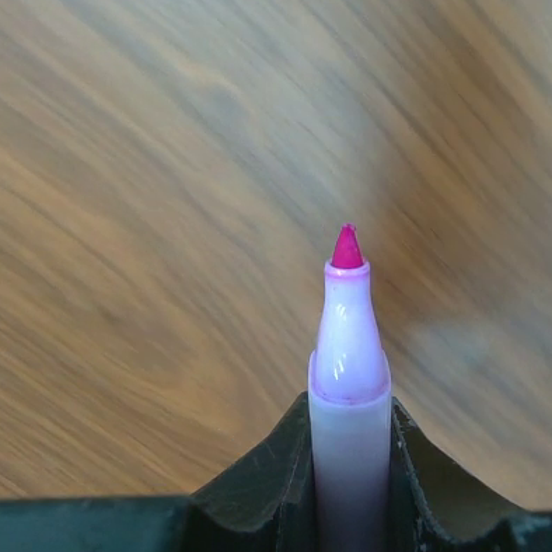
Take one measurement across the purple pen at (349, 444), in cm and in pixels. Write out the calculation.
True size ≈ 1.4 cm
Edge pixels: (313, 444), (388, 444)
Size in pixels = 388 - 313 = 75 px
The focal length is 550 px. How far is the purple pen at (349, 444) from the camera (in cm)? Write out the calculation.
Depth = focal length * true size / size in pixels = 550 * 1.4 / 75 = 10.3 cm
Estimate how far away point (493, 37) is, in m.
0.12
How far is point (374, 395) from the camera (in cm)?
9.8
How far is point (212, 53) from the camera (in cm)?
13.6
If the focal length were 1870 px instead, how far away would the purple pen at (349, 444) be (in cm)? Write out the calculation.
Depth = focal length * true size / size in pixels = 1870 * 1.4 / 75 = 34.9 cm
